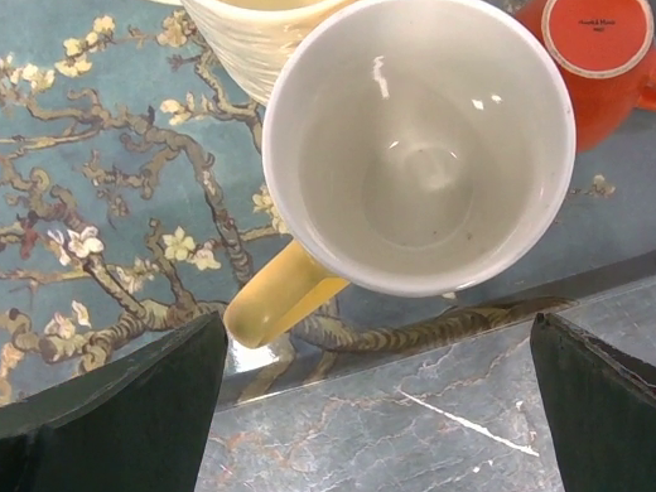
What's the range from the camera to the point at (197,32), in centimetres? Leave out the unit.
26.4
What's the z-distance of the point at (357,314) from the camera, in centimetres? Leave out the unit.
24.3
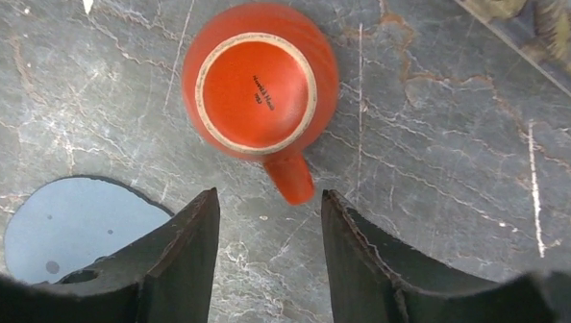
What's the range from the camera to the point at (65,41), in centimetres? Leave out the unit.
17.5
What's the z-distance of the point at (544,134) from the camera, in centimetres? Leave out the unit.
19.1
